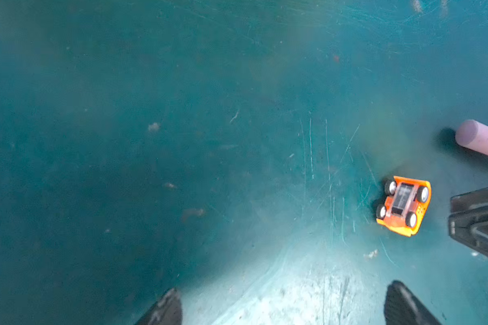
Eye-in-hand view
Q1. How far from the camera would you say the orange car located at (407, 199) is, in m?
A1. ~0.216 meters

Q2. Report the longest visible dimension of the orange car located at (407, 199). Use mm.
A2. ~43 millimeters

